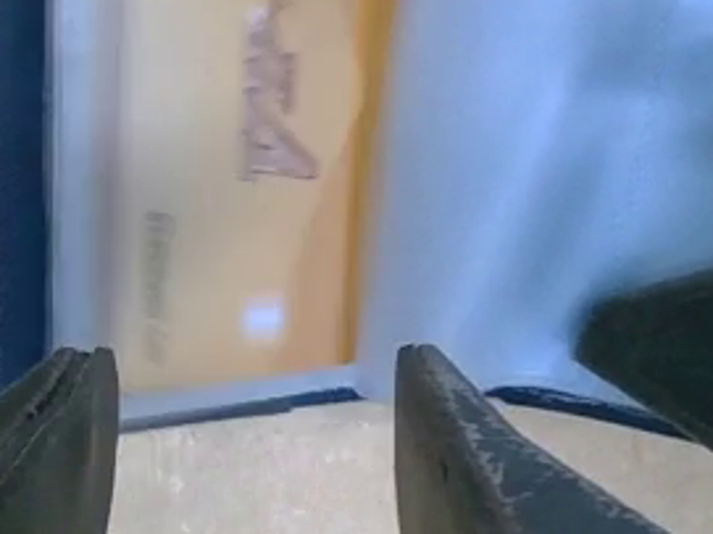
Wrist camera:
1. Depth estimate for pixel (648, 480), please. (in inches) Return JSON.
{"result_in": 9.9}
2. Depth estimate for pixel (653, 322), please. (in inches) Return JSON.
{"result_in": 7.5}
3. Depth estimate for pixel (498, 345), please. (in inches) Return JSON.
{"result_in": 8.1}
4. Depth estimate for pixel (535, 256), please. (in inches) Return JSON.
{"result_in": 7.8}
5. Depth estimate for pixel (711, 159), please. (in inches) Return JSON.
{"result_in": 7.3}
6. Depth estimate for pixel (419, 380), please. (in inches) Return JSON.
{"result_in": 5.3}
